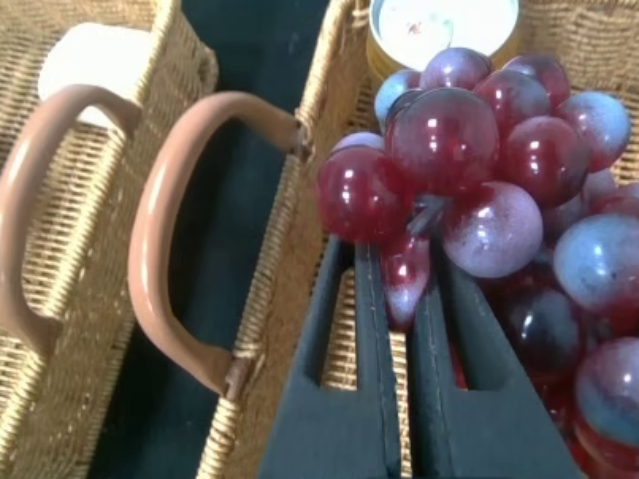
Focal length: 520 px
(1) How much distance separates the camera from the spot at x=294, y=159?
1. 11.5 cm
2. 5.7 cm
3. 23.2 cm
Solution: 3
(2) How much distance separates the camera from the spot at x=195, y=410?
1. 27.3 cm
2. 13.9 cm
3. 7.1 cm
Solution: 1
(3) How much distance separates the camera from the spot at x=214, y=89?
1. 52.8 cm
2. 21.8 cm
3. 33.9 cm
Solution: 3
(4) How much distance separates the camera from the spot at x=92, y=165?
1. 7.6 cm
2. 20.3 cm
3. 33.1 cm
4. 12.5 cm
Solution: 3
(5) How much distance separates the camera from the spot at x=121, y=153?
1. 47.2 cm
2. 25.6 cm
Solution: 2
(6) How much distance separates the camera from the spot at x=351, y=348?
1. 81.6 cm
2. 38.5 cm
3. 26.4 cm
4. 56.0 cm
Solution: 3
